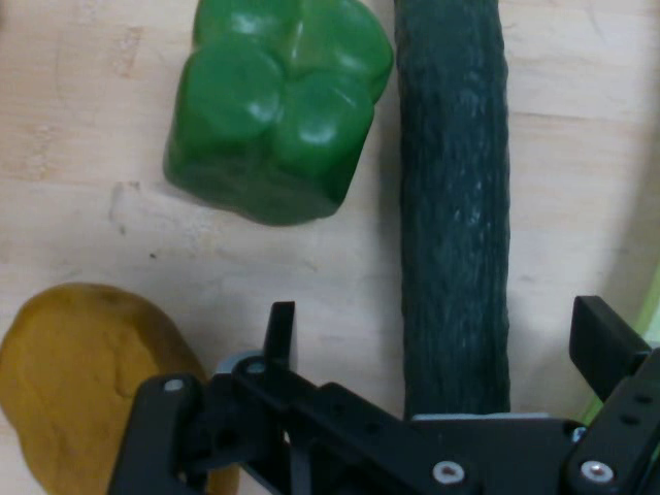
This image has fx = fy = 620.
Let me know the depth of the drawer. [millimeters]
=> not found
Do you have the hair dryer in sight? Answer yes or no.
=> no
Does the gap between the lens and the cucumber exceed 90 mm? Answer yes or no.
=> yes
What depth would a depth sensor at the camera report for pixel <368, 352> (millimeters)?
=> 233
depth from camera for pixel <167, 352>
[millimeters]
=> 195
